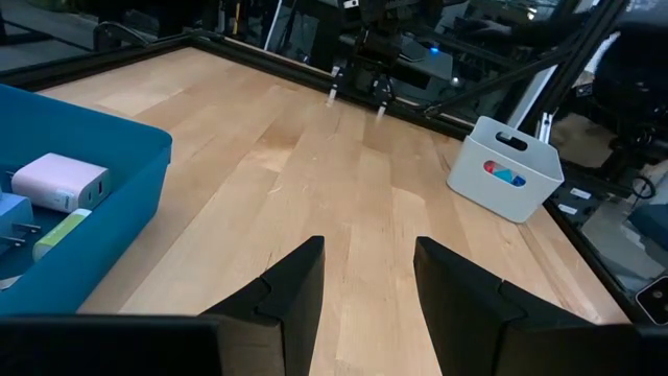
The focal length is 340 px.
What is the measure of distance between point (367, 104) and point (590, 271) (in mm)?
482

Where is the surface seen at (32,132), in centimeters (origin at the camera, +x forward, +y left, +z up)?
(26.3, 24.0, 4.7)

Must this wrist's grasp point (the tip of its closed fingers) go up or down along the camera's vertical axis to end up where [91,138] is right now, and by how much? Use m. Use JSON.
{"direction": "up", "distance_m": 0.061}

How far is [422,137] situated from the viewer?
0.673 m

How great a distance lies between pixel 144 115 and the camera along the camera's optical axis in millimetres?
413

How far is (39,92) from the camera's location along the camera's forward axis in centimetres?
38.0

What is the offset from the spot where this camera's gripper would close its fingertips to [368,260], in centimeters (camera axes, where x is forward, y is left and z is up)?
(21.4, -2.0, -4.7)

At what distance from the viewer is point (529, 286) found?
368 millimetres

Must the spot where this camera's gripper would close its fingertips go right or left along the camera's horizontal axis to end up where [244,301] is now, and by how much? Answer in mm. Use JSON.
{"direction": "left", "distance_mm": 28}

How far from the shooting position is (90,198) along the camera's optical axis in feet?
0.846

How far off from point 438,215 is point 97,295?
361mm

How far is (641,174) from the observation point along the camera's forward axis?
0.728 m

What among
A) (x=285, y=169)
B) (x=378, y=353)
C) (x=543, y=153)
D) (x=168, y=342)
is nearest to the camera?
(x=168, y=342)

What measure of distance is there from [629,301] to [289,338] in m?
0.496

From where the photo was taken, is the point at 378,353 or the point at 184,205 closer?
the point at 378,353

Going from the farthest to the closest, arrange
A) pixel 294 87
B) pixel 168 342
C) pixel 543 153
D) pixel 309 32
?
pixel 309 32
pixel 294 87
pixel 543 153
pixel 168 342

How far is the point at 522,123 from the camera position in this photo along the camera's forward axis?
71.4 cm

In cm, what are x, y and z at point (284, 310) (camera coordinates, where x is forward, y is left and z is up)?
(6.1, 0.9, -2.1)

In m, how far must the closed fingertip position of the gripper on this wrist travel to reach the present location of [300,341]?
0.044

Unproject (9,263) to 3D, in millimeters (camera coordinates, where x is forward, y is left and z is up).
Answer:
(210, 205, -45)

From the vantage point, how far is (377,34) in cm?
64.1

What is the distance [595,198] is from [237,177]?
0.789 meters

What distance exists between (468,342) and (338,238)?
0.876 feet

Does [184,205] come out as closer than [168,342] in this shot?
No

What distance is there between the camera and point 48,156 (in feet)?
0.843

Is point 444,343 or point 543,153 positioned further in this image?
point 543,153

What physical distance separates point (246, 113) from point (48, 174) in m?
0.297
